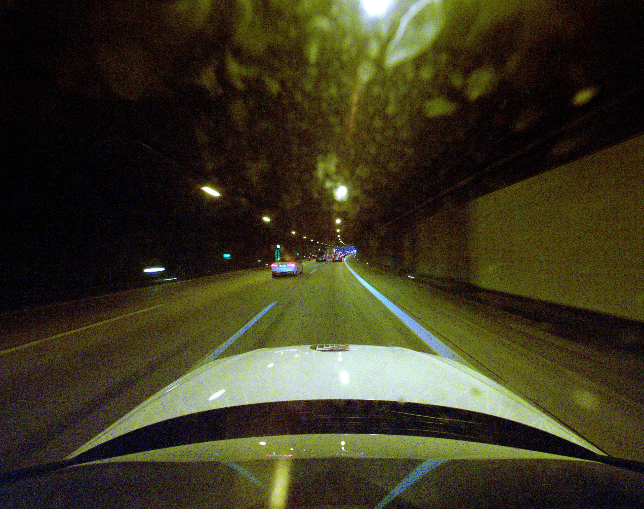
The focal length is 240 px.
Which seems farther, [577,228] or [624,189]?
[577,228]

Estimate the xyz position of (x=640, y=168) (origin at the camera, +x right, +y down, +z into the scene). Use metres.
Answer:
(5.43, -1.44, 4.17)

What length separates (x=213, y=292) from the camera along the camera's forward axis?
10.2 meters

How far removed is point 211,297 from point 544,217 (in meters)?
10.3

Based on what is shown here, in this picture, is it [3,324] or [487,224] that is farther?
[487,224]

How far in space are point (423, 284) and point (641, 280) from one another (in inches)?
305

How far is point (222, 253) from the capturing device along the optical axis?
23.3 m

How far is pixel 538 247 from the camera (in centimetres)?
630

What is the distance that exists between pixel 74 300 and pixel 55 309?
1.68 meters

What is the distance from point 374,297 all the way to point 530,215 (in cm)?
502

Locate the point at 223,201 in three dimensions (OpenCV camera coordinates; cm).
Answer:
(-768, -376, 1795)

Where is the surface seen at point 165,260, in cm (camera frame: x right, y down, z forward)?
(-1032, 46, 1545)

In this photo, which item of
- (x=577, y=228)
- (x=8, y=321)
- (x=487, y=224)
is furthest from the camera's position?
(x=487, y=224)

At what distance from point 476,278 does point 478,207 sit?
2.58 m

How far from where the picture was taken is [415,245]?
15.5 m

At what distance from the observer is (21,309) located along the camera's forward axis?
7106 mm

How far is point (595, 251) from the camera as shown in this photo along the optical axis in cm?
495

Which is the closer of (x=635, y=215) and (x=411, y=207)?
(x=635, y=215)

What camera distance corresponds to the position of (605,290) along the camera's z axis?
15.7 feet

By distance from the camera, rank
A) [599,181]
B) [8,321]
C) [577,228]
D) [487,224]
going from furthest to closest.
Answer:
[487,224], [8,321], [577,228], [599,181]

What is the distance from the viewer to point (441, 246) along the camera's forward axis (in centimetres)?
1179

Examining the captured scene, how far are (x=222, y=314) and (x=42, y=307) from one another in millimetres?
6077

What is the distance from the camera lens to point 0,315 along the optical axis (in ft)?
21.0
